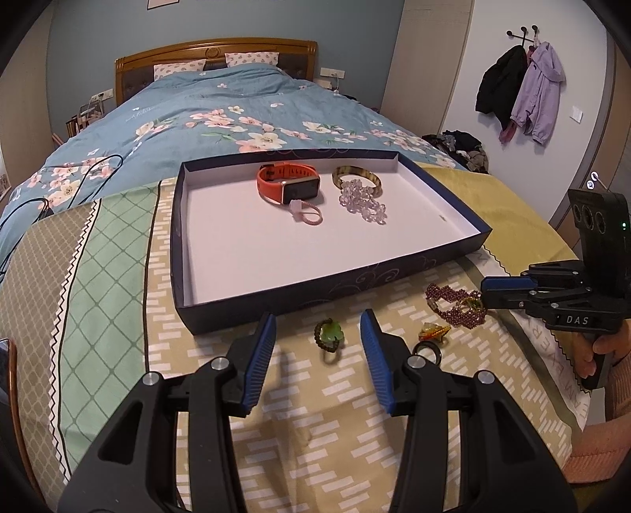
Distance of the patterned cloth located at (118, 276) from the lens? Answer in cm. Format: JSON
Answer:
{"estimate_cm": 14.6}
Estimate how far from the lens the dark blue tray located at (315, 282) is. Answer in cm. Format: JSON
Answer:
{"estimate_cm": 14.0}
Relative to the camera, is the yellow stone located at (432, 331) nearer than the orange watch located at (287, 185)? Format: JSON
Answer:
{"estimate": true}
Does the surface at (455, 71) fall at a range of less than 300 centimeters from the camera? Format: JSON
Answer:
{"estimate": true}
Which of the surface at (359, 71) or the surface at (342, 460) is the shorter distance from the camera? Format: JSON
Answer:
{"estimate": "surface at (342, 460)"}
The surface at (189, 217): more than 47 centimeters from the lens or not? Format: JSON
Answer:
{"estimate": false}
